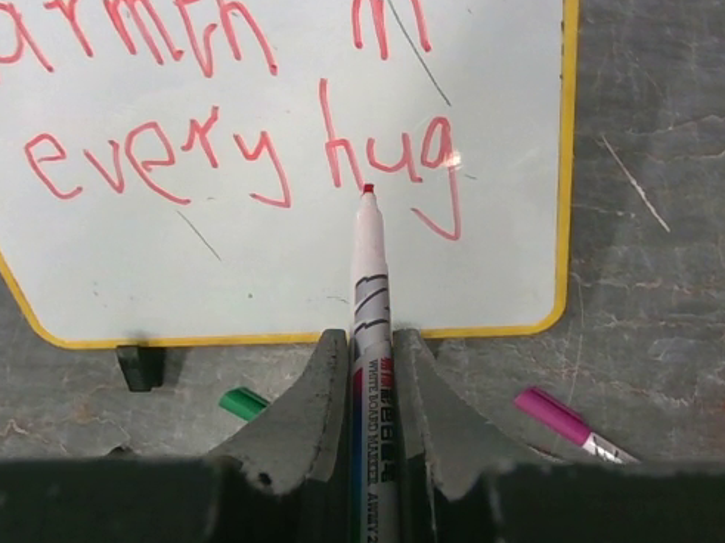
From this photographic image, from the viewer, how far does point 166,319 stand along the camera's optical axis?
358 millimetres

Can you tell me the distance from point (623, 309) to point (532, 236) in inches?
3.49

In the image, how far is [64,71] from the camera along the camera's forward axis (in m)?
0.28

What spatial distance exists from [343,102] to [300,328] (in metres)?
0.13

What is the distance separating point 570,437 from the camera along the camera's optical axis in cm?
32.9

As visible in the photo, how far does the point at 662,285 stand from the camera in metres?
0.34

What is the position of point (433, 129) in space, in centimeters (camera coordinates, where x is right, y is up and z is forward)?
(3.1, 6.1, 27.3)

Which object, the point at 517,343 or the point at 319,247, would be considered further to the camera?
the point at 517,343

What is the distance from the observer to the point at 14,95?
28.9 cm

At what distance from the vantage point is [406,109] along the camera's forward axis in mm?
270

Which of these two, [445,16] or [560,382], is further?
[560,382]

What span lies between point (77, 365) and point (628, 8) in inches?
15.91

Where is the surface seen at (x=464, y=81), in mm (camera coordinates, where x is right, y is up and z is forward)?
(42, 78, 260)

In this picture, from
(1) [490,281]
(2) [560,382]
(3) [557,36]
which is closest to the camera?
(3) [557,36]

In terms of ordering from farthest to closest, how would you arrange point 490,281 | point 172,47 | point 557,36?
point 490,281 → point 172,47 → point 557,36

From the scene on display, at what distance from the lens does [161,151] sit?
29.6cm

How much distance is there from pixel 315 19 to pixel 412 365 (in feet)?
0.60

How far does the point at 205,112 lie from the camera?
28.2cm

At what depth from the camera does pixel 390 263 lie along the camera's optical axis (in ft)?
1.04

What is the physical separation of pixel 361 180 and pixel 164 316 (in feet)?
0.47

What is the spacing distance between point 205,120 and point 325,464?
0.24m

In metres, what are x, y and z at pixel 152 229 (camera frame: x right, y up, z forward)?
(-0.105, 0.021, 0.323)

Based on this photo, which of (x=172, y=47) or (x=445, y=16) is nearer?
(x=445, y=16)
